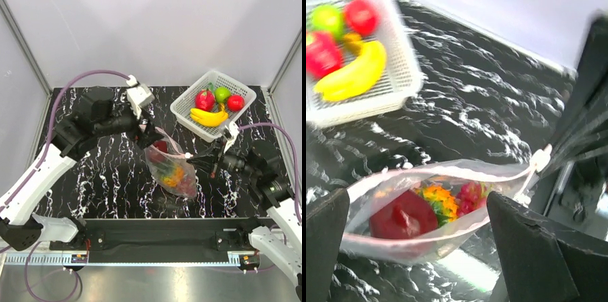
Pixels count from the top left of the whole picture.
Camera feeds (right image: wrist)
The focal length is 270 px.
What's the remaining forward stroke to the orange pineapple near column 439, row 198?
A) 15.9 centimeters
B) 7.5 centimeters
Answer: A)
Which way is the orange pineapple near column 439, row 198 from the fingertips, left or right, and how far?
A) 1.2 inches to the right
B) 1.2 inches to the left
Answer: A)
